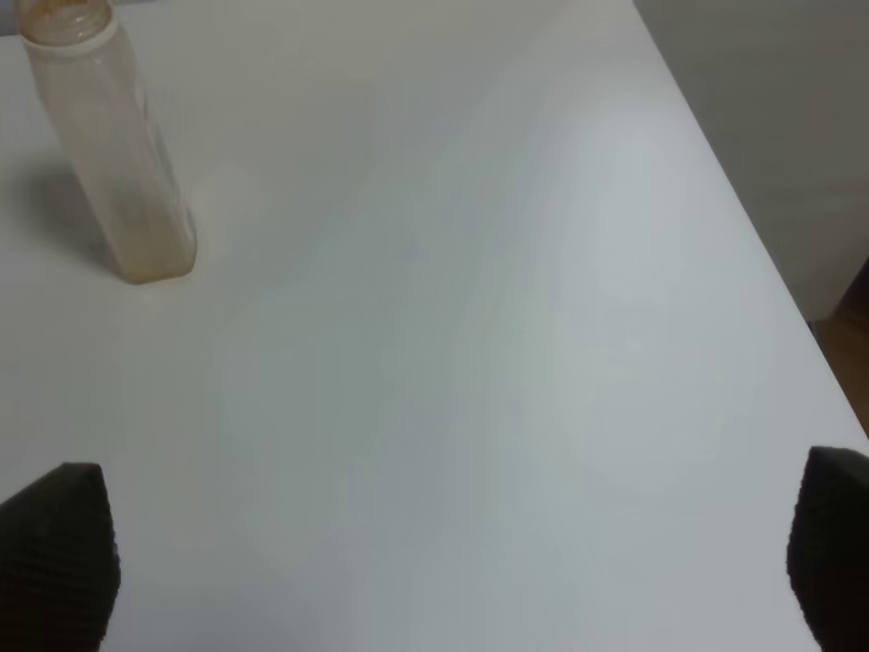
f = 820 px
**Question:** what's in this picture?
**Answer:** A mostly empty white tabletop with a cloudy, pale bottle standing at the upper left, and dark gripper fingers at the lower left and right edges.

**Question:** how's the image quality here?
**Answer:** Slightly soft and hazy, with some glare.

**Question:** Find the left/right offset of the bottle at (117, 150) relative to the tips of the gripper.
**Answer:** The TCP must translate sideways to align with the bottle at (117, 150), by 14.6 centimeters to the left.

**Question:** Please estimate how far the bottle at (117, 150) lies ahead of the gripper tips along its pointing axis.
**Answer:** The remaining forward travel before the fingers are even with the bottle at (117, 150) is 30.5 centimeters.

